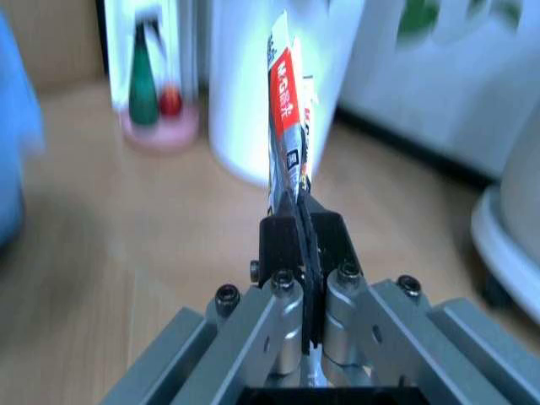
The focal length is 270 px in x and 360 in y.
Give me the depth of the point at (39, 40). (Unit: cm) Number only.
74.9

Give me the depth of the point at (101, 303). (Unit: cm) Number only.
43.3

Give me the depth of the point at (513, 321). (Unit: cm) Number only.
56.7

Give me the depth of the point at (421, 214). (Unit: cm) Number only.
76.4

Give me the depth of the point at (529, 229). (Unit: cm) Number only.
52.5

